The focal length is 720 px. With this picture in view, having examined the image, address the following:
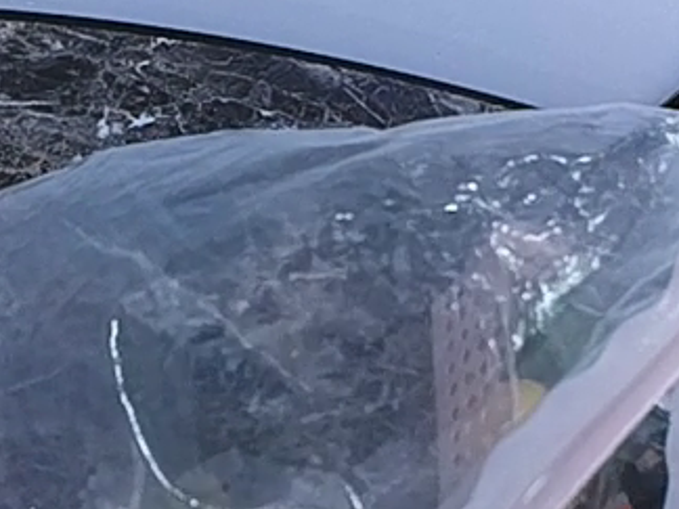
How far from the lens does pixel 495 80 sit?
0.70 metres

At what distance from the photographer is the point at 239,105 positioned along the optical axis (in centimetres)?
49.6

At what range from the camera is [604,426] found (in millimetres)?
71

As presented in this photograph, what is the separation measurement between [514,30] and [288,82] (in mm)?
242

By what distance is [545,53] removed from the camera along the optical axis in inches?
26.74

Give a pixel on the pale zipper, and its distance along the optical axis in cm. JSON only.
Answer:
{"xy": [541, 493], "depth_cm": 7.0}

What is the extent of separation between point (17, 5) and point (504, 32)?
42.0 cm

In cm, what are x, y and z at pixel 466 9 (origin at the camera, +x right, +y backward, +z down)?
(11.2, -60.7, -21.8)

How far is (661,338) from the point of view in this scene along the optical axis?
7.2 cm

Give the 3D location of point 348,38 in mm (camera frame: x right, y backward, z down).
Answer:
(9, -603, -186)

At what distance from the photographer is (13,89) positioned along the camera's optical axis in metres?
0.41

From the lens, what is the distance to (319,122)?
528 millimetres

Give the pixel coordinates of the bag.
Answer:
(185, 367)

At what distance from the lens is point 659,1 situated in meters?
0.65
